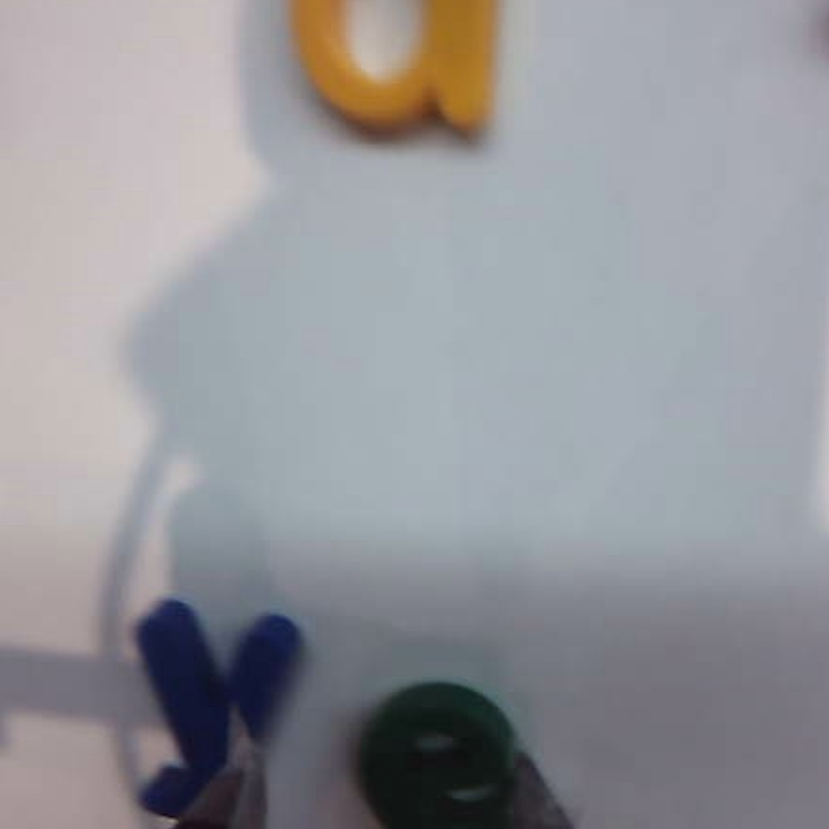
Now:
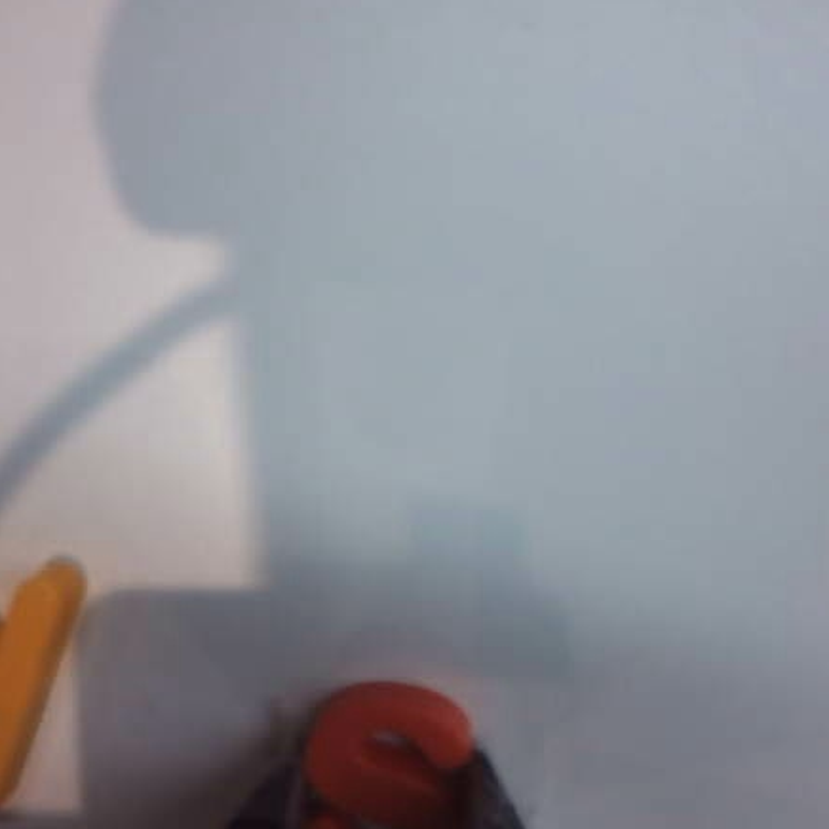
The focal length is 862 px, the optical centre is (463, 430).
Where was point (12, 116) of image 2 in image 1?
out of view
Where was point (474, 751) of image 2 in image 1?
on the gripper
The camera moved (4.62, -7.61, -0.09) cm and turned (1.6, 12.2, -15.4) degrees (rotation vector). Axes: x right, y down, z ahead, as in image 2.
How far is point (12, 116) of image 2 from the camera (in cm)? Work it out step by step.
Match in image 1: out of view, so can't triangulate
Depth by eye ~ 9.0 cm
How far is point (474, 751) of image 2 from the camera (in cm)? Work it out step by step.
Match in image 1: it moves with the camera, so can't triangulate
Depth by eye ~ 9.8 cm
